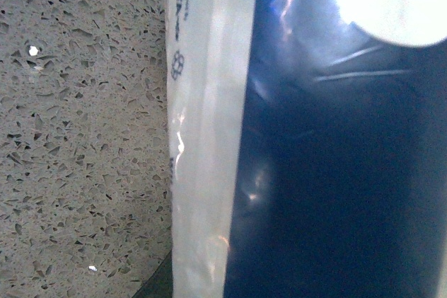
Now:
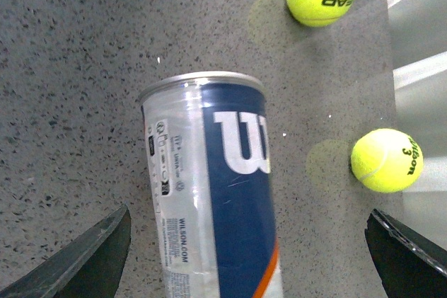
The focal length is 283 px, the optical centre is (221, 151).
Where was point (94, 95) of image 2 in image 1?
out of view
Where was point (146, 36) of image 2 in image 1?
out of view
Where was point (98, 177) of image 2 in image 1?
[127, 41]
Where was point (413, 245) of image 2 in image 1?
on the gripper
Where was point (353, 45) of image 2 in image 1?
out of view
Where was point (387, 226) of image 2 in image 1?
on the gripper
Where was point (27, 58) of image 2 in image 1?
out of view
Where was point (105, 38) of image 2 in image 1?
out of view
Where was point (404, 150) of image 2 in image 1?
out of view
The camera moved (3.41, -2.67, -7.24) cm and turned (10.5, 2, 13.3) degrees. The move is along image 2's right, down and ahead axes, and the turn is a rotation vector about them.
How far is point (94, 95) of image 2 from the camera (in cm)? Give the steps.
In image 1: out of view, so can't triangulate
Depth: about 17.7 cm
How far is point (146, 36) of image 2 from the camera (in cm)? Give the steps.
In image 1: out of view, so can't triangulate
Depth: about 20.3 cm
